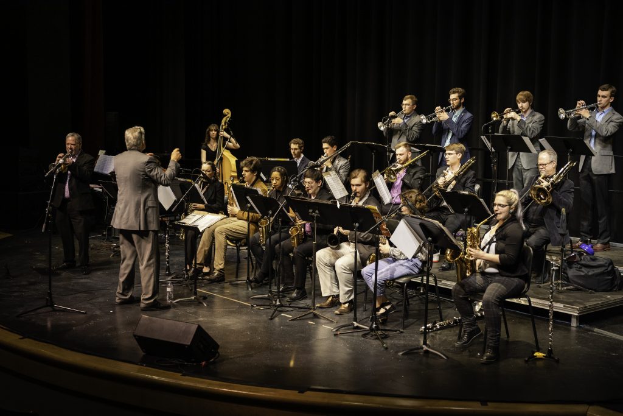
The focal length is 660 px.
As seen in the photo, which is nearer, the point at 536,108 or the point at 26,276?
the point at 26,276

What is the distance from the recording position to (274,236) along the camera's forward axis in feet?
22.7

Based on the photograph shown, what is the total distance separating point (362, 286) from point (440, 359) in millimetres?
2189

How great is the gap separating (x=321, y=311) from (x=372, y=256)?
71 cm

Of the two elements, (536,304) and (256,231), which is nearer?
(536,304)

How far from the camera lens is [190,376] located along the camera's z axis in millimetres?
4387

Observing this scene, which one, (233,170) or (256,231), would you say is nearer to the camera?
(256,231)

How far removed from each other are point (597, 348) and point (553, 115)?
4.17 metres

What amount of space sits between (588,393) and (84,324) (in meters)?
3.95

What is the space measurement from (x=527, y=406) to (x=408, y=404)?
693 mm

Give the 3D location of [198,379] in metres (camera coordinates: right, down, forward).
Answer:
(-0.74, 1.11, 4.32)

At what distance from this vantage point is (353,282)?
6012 millimetres

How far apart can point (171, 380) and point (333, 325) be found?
174cm

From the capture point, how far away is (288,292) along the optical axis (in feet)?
22.0

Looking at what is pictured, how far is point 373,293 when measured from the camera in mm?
5441

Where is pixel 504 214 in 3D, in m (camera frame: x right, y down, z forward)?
(1.43, 0.05, 4.93)

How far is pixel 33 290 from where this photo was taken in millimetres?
6684

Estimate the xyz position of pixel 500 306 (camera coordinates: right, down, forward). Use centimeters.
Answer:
(141, 73, 494)

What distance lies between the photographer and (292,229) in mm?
6500

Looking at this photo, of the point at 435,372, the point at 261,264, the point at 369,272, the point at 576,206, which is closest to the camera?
the point at 435,372

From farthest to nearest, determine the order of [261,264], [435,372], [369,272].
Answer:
[261,264] > [369,272] > [435,372]

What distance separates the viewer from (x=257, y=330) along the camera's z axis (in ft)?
18.1

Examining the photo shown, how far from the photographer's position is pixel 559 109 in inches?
308
